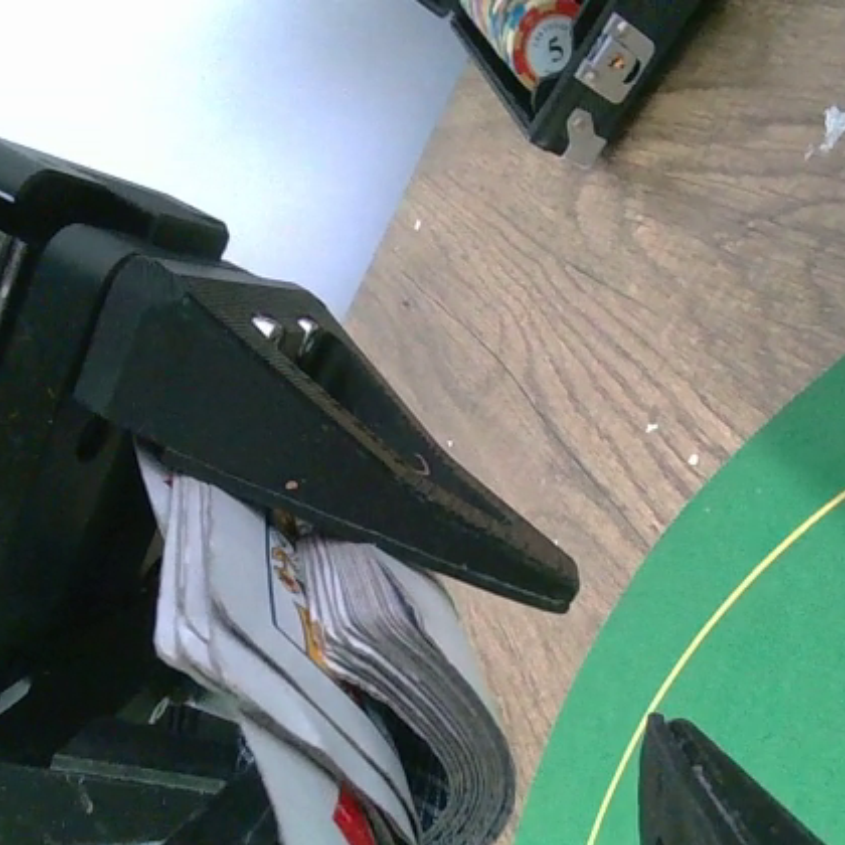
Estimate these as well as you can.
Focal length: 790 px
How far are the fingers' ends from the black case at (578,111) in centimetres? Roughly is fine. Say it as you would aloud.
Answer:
thirty centimetres
